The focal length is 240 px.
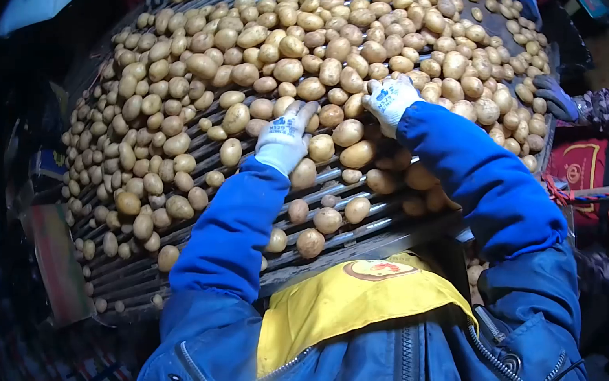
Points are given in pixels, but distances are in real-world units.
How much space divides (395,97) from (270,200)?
9.76 inches

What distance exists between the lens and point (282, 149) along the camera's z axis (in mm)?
373

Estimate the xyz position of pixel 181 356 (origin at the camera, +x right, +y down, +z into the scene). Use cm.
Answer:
(-10.0, 12.7, 13.8)

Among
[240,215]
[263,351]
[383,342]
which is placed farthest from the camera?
[240,215]

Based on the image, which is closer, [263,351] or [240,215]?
[263,351]

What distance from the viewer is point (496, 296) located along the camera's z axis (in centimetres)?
16.7

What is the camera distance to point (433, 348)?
118 mm

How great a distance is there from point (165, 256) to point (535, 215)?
2.107 ft

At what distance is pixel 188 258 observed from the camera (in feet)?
0.912

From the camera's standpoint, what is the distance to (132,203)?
458 millimetres

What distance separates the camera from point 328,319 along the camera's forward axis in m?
0.158

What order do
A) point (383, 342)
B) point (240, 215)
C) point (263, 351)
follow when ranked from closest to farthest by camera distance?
point (383, 342), point (263, 351), point (240, 215)

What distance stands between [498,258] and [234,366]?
0.916 ft

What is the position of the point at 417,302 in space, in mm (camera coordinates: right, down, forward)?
(78, 77, 141)

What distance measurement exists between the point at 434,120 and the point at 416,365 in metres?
0.272

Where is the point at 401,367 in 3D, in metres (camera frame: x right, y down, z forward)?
(0.062, 0.116, 0.118)

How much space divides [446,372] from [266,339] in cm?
15.2

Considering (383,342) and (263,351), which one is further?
(263,351)

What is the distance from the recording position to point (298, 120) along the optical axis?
1.273ft

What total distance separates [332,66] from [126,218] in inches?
24.10

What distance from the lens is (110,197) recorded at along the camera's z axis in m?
0.535

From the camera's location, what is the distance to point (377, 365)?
121 mm
